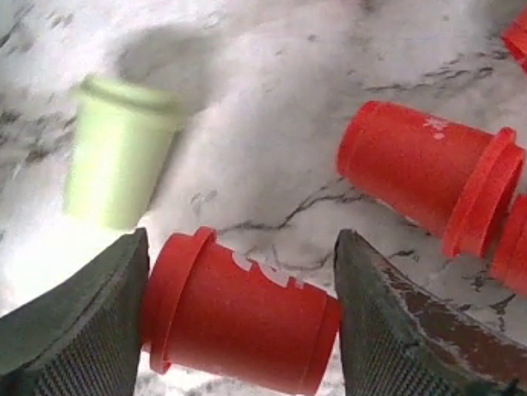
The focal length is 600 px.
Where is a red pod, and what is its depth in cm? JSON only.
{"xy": [222, 315], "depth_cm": 12.3}
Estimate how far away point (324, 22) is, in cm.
19.1
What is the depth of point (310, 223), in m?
0.186
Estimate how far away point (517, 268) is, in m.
0.146
